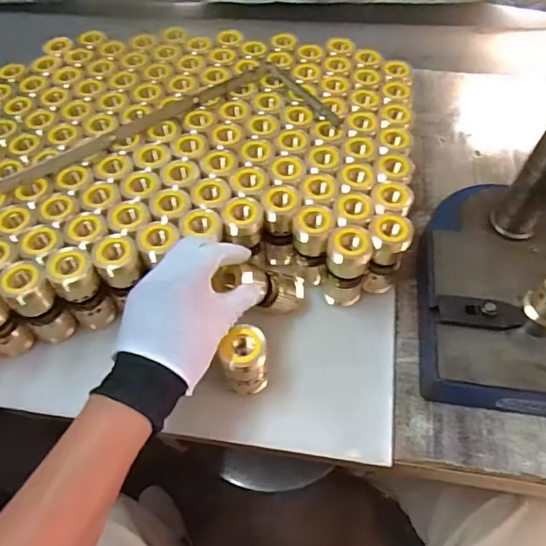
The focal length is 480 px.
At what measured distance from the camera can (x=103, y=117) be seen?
55.5 centimetres

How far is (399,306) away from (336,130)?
207mm

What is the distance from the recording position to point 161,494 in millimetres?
1079

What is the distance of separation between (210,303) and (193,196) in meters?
0.144

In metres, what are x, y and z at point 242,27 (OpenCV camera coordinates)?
(-0.048, -0.385, 0.754)

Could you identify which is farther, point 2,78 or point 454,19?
point 454,19

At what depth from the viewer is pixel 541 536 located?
0.514 meters

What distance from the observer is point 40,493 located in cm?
30.8

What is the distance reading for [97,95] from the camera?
58.0cm

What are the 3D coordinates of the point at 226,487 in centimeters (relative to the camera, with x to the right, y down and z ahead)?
(-10.4, 48.2, 108.1)

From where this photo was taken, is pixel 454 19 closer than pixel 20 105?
No

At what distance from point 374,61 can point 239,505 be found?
3.034ft

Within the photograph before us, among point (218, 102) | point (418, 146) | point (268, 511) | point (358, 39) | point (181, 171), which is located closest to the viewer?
point (181, 171)

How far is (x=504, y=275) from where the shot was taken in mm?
480

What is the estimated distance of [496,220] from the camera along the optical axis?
0.519 m

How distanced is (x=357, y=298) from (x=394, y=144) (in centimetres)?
17.5

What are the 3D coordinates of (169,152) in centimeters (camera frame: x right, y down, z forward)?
(-11.2, -13.0, 52.0)

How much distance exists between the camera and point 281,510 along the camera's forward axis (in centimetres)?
104.1

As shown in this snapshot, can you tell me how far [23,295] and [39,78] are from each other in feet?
1.048

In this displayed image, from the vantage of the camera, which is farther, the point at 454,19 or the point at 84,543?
the point at 454,19

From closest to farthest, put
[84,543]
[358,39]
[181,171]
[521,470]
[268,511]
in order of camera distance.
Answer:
[84,543] < [521,470] < [181,171] < [358,39] < [268,511]

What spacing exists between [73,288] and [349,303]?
0.916ft

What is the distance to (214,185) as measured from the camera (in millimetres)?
489
